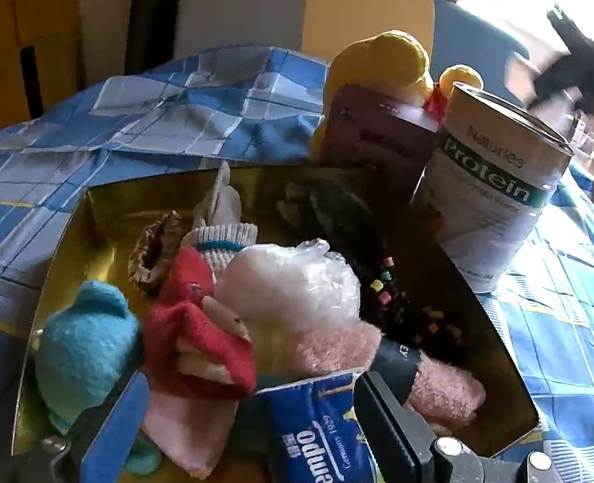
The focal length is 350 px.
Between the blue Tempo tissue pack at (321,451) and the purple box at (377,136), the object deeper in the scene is the purple box.
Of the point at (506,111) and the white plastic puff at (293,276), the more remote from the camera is the point at (506,111).
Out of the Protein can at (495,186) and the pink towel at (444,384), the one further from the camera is the Protein can.
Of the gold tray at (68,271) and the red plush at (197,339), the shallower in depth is the red plush.
